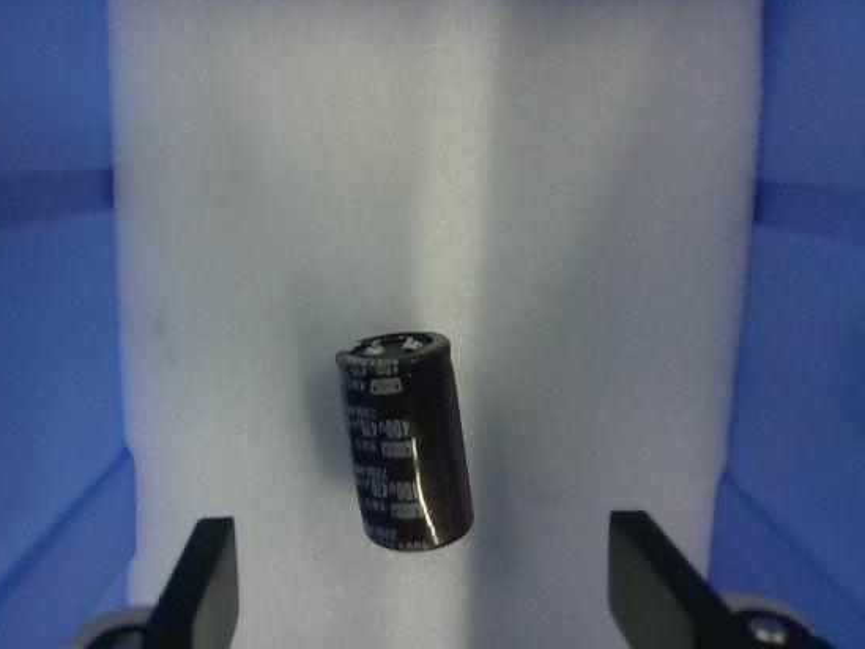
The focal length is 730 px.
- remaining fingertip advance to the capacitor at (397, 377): 2.6 centimeters
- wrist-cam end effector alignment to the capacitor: Left: 0.4 centimeters, up: 3.0 centimeters
